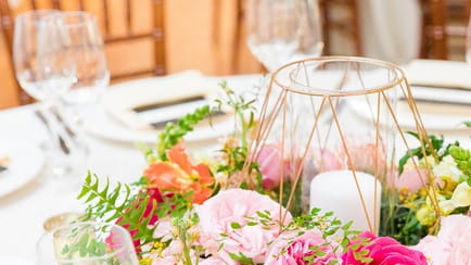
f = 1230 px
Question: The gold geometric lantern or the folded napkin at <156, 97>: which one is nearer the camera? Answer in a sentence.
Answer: Checking the gold geometric lantern against the folded napkin at <156, 97>, the one with less depth is the gold geometric lantern.

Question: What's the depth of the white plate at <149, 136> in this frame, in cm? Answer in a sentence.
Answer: Seen from the camera, the white plate at <149, 136> lies at a depth of 171 cm.

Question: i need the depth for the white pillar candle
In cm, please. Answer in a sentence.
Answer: The distance between the camera and the white pillar candle comes out to 132 cm.

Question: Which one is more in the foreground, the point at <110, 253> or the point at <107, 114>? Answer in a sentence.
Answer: Looking at the point at <110, 253> and the point at <107, 114>, what sits nearer the lens is the point at <110, 253>.

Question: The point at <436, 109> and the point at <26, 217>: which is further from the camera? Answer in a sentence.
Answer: Seen from the camera, of the point at <436, 109> and the point at <26, 217> the further one is the point at <436, 109>.

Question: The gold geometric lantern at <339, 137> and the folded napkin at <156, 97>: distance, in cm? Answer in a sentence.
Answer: The folded napkin at <156, 97> lies at a distance from the gold geometric lantern at <339, 137> of about 51 cm.

